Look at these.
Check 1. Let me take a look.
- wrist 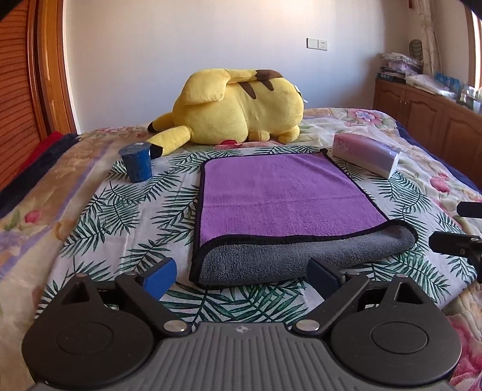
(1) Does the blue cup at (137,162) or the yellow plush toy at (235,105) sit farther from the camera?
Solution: That's the yellow plush toy.
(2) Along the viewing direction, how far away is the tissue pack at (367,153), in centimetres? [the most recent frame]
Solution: 42.6 cm or so.
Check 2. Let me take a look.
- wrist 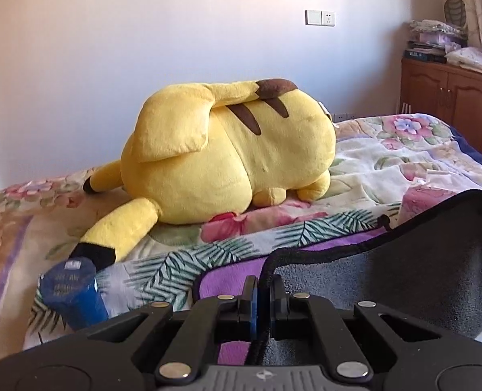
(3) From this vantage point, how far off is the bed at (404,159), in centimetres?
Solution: Depth: 66.5 cm.
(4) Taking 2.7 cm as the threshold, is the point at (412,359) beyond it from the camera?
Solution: yes
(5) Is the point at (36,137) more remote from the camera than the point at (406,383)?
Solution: yes
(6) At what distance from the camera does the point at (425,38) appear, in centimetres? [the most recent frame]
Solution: Close to 132.6 cm.
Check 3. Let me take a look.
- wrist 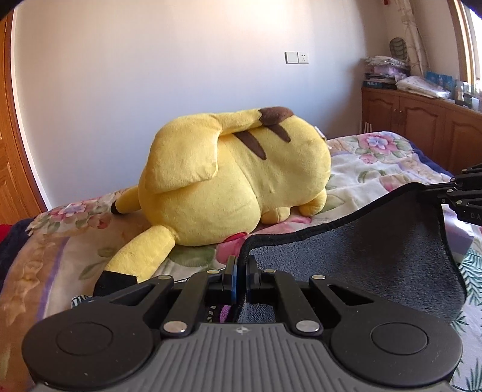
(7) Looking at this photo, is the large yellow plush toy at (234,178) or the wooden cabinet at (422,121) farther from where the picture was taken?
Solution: The wooden cabinet, by depth.
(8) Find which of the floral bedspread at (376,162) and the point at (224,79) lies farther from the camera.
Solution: Probably the point at (224,79).
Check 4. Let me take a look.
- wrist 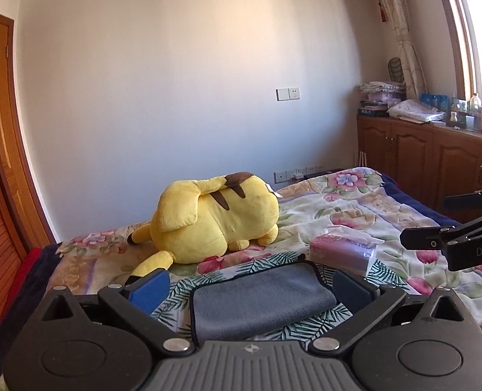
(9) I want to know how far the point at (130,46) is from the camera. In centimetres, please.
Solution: About 132.3 cm from the camera.
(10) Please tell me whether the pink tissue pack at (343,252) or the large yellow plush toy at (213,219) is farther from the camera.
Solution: The large yellow plush toy is farther.
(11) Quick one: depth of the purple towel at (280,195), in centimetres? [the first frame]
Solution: The camera is 35.3 cm from the purple towel at (280,195).
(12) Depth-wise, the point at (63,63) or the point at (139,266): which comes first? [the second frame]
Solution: The point at (139,266), it seems.
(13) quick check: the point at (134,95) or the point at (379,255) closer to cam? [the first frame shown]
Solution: That would be the point at (379,255).
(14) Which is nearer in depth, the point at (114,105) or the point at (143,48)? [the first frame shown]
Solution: The closer one is the point at (143,48).
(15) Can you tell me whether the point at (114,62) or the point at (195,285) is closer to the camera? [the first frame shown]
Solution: The closer one is the point at (195,285).
